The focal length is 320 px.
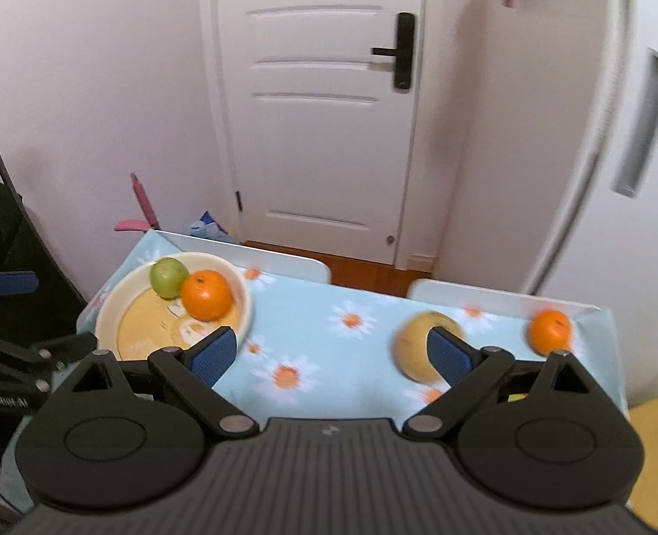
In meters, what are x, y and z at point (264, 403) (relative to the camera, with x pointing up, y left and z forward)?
(-0.138, 0.065, 0.301)

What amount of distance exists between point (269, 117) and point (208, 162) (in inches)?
13.36

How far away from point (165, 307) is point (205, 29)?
1164 mm

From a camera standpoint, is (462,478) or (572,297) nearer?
(462,478)

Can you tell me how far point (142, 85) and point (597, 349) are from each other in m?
1.27

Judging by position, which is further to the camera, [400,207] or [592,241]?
[400,207]

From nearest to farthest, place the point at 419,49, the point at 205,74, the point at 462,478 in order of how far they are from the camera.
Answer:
the point at 462,478, the point at 419,49, the point at 205,74

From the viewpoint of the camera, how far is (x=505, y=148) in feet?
1.88

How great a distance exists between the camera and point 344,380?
322 mm

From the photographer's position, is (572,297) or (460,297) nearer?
(460,297)

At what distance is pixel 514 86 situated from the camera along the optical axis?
498mm

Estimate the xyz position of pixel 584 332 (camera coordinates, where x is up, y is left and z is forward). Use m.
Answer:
(-0.091, -0.339, 0.322)

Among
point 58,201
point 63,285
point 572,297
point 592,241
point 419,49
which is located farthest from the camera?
point 419,49

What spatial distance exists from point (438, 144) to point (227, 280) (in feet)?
3.24

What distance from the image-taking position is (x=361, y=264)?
1.56m

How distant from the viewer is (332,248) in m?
1.56

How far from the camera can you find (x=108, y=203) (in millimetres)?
803

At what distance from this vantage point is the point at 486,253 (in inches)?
26.38

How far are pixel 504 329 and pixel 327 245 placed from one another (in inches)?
48.76

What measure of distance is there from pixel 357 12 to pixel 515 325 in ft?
3.44

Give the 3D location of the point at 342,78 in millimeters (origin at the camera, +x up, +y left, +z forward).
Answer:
(673, -48, 1008)

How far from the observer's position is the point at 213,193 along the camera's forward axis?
1.39 meters

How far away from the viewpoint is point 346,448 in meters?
0.05
